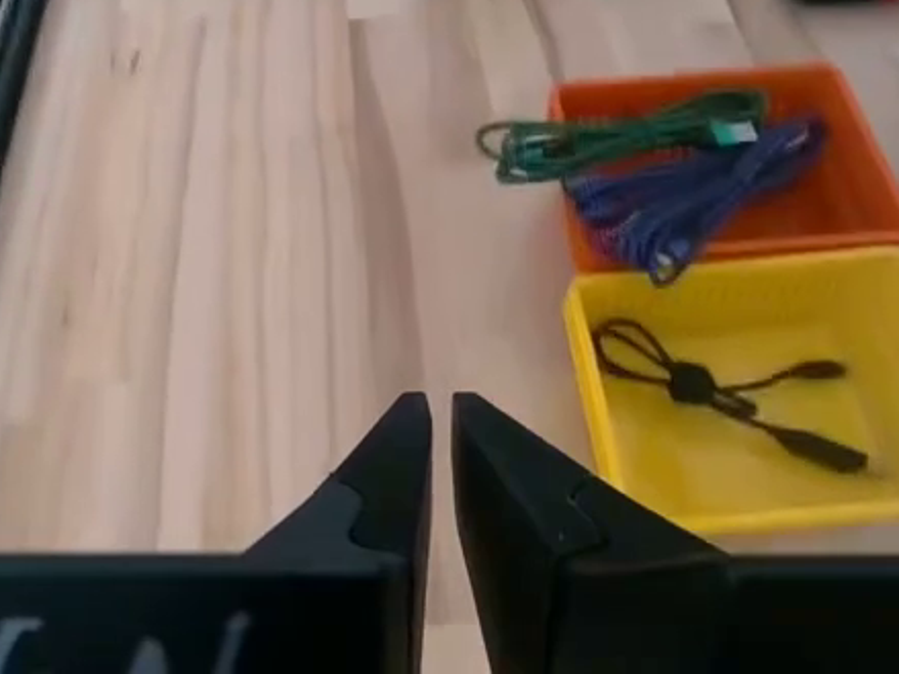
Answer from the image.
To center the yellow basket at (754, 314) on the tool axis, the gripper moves 0.172 m to the right and 0.057 m down.
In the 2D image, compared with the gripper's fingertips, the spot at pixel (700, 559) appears lower.
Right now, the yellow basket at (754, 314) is 0.277 m from the gripper tips.
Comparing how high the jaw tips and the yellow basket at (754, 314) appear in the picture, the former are lower.
